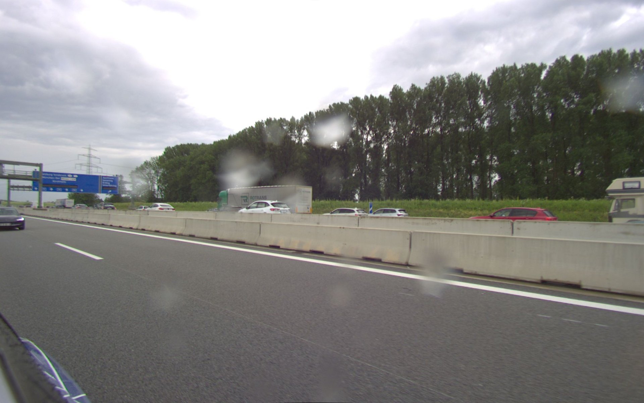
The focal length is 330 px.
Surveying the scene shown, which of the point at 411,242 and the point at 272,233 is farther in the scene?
the point at 272,233

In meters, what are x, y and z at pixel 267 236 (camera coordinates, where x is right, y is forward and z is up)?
(-1.77, 11.89, -1.23)

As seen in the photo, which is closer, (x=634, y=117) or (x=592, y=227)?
(x=592, y=227)

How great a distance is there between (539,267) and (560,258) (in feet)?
1.26

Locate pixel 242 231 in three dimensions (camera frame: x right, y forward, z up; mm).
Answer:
(-2888, 12956, -1183)

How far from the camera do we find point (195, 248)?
11.2m

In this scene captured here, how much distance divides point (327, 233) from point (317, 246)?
20.6 inches

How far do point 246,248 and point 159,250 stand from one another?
289cm

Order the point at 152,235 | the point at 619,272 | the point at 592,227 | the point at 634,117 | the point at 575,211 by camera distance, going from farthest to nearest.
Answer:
the point at 634,117, the point at 575,211, the point at 152,235, the point at 592,227, the point at 619,272

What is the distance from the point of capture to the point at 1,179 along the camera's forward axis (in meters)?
54.9

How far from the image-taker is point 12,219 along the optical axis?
22.6 metres

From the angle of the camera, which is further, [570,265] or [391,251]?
[391,251]

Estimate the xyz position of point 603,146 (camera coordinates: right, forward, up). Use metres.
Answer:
(64.67, 75.61, 11.86)

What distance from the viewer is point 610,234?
8948mm

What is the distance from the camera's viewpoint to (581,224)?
9.39 meters

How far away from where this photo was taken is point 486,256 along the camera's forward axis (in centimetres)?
694

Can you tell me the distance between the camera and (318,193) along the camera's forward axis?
37.6 m

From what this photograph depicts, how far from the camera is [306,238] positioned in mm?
10574

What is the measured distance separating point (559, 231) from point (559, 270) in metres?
4.53

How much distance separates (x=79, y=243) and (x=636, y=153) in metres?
96.6

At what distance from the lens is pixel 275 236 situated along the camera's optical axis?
11.6 metres

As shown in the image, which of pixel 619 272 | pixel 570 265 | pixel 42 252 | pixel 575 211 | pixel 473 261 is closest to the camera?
pixel 619 272

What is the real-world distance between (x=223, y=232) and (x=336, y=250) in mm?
6225
